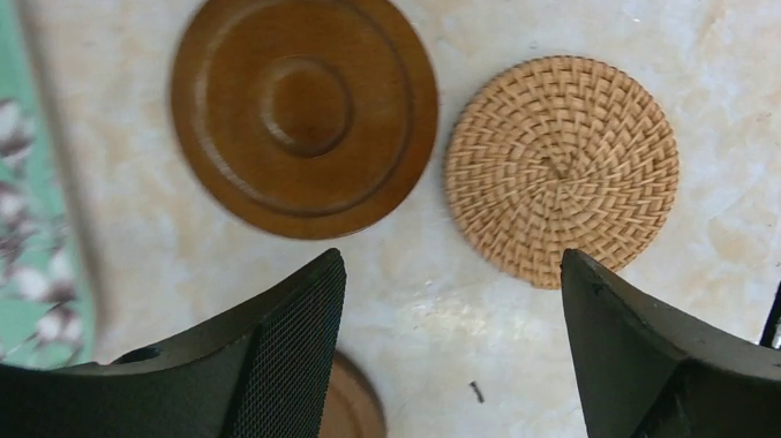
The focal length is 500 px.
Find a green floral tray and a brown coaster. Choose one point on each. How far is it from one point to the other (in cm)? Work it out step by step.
Green floral tray: pixel (24, 299), depth ≈ 22.3 cm
Brown coaster: pixel (561, 170), depth ≈ 20.9 cm
Difference across the image ≈ 24.6 cm
Depth difference = 22.3 - 20.9 = 1.4 cm
Distance = √(difference across the image² + depth difference²) = √(24.6² + 1.4²) = 24.6 cm
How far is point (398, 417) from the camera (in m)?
0.241
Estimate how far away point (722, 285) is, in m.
0.227
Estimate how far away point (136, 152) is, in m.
0.213
